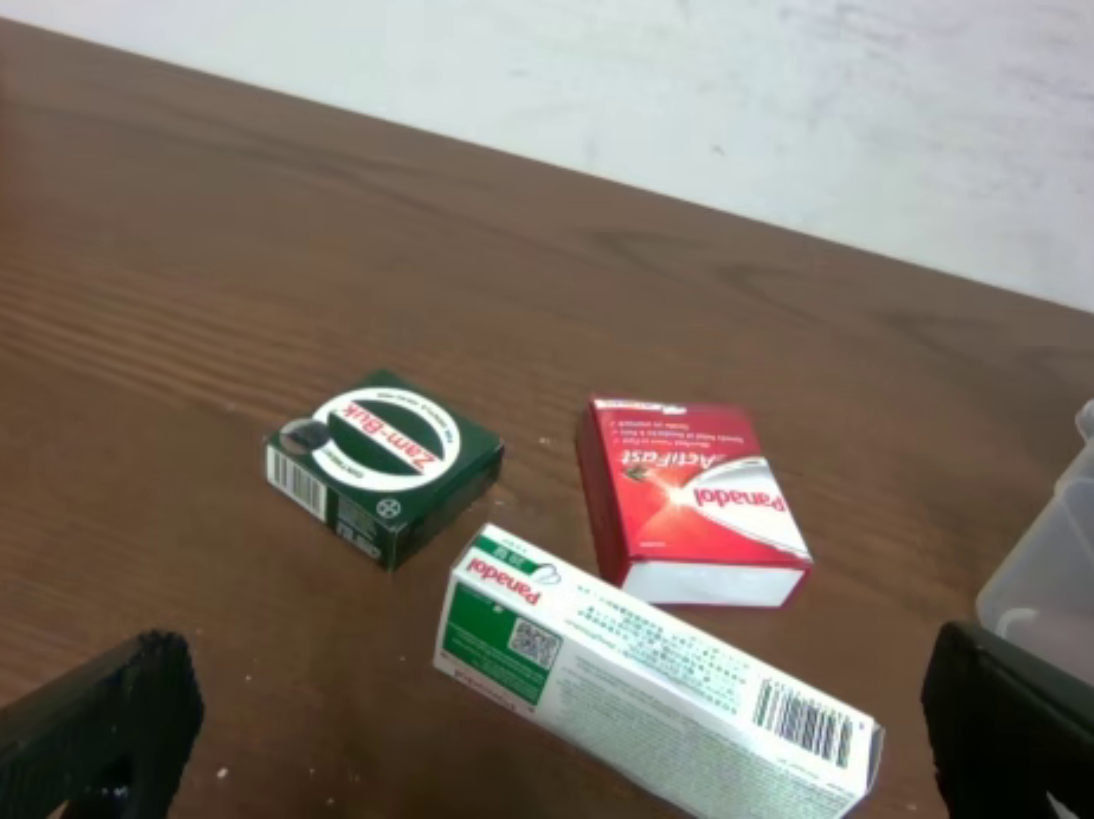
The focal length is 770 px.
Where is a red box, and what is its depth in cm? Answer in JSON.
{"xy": [692, 524], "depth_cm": 28.1}
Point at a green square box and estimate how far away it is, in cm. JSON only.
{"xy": [382, 462], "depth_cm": 27.9}
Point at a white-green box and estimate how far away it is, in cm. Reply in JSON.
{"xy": [709, 725], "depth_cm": 20.0}
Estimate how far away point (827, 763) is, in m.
0.193
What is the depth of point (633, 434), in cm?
31.4
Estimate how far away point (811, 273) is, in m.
0.534
